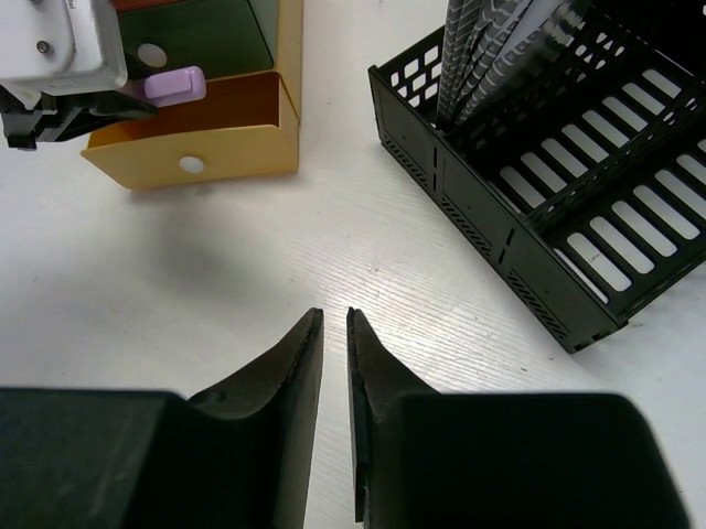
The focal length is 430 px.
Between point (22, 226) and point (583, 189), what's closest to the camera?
point (583, 189)

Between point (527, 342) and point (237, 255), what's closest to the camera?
point (527, 342)

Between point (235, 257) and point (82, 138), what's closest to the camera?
point (235, 257)

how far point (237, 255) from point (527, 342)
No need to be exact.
26 cm

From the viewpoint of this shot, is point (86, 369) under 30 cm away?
no

